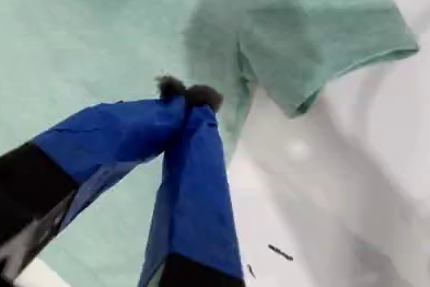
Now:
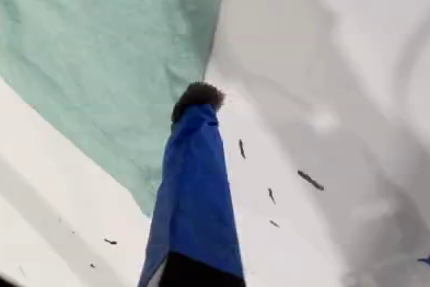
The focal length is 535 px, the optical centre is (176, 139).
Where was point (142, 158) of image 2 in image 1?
[137, 253]
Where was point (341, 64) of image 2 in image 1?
[283, 148]
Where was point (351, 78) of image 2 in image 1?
[294, 159]
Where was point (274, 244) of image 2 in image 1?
out of view
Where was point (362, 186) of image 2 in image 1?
[324, 251]
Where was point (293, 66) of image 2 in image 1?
[246, 155]
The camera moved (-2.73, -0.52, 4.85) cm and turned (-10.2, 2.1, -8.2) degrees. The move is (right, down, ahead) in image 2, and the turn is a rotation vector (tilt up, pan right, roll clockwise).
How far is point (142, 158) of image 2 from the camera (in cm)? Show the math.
Match in image 1: (137, 253)
Lens distortion: small
Corrected for the turn = (137, 253) rotated by (10.2, -2.1, 8.2) degrees = (109, 149)
Parallax in x = 109 - 142 = -33 px
Pixels from centre = 109 - 176 = -67 px
Depth = (focal length * move right - pixels from centre * move ahead) / parallax = (535 * (-2.73) - (-67) * 4.85) / (-33) = (-1460.55 - (-324.95)) / (-33) = -1135.6 / (-33) = 34.4 cm
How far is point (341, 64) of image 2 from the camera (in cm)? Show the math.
Match in image 1: (283, 148)
Lens distortion: small
Corrected for the turn = (283, 148) rotated by (10.2, -2.1, 8.2) degrees = (268, 67)
Parallax in x = 268 - 341 = -73 px
Pixels from centre = 268 - 176 = 92 px
Depth = (focal length * move right - pixels from centre * move ahead) / parallax = (535 * (-2.73) - 92 * 4.85) / (-73) = (-1460.55 - 446.2) / (-73) = -1906.75 / (-73) = 26.1 cm
